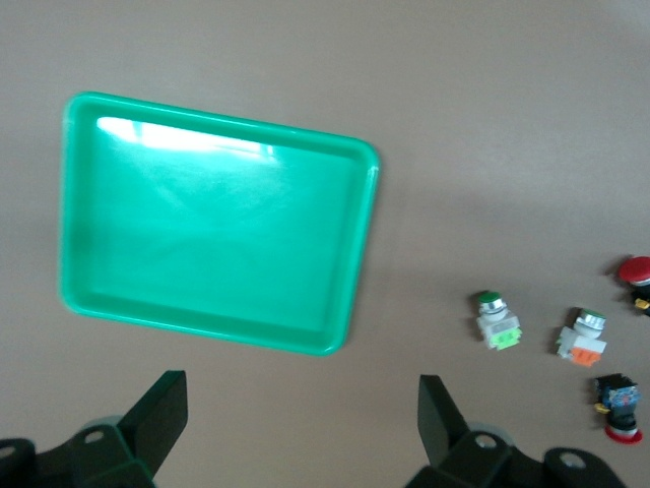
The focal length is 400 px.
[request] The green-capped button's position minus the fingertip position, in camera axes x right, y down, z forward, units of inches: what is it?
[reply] 8.2, 1.1, 11.5
